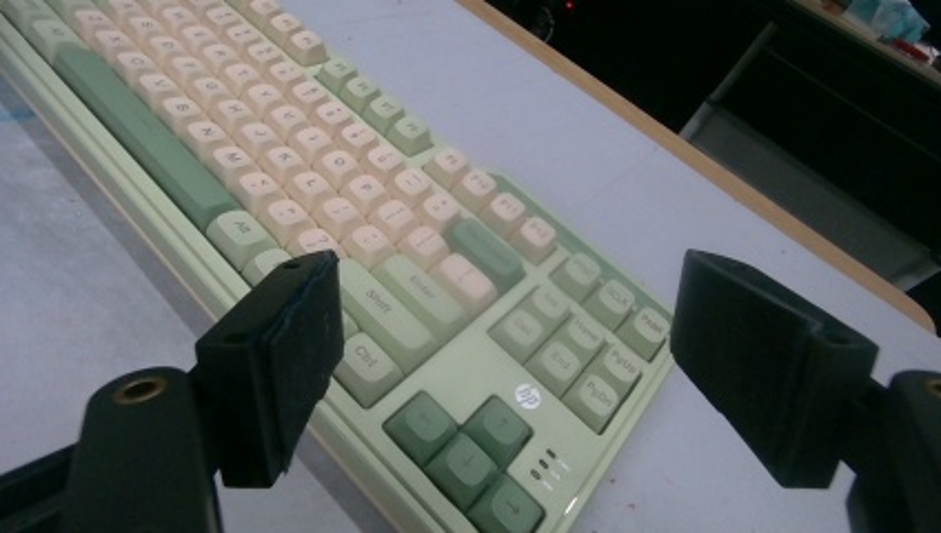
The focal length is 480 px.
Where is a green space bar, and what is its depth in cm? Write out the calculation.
Pixel: (198, 194)
Edge pixels: (128, 149), (159, 120)
Size in pixels = √((159 − 128)² + (149 − 120)²) = 42 px
True size ≈ 1.7 cm
Depth = focal length × true size / size in pixels = 480 × 1.7 / 42 = 19.4 cm
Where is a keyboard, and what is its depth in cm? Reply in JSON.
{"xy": [262, 161], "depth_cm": 21.0}
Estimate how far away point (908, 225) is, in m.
1.309
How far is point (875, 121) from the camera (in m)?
1.261
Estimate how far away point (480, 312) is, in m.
0.197
